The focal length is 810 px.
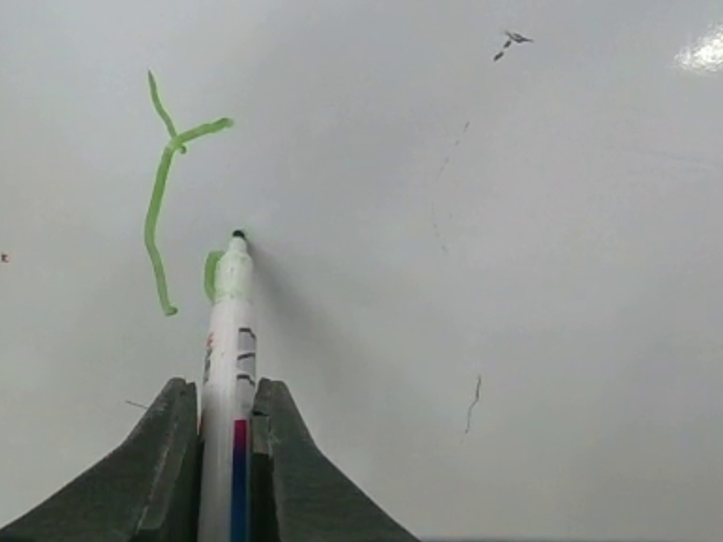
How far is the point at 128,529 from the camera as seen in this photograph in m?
0.077

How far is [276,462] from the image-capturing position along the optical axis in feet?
0.330

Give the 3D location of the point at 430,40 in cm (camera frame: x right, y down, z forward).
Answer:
(1.3, -4.6, 16.5)

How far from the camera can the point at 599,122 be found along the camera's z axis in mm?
168

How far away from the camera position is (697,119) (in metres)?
0.165

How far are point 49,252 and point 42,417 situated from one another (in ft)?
0.180

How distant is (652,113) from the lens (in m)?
0.166

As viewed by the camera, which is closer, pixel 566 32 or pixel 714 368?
pixel 566 32

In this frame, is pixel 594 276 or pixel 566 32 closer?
pixel 566 32

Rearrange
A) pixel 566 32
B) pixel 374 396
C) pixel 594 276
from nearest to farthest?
pixel 566 32, pixel 594 276, pixel 374 396

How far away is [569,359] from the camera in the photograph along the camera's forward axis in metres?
0.192

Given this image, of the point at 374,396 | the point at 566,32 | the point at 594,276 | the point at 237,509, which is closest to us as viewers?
the point at 237,509

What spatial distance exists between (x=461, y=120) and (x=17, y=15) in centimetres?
10.0

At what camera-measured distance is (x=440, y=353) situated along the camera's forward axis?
0.642 ft

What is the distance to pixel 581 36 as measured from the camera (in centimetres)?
16.1

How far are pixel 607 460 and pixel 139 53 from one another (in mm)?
147

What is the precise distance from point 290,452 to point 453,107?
9.2 centimetres

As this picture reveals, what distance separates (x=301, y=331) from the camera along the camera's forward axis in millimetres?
198

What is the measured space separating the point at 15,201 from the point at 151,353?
2.05 inches

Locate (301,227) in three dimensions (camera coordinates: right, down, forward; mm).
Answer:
(-14, -10, 186)

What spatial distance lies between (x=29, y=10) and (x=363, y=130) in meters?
0.079

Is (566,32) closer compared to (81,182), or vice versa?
(566,32)

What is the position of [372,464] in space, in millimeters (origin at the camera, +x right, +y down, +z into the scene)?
(2, 51, 215)
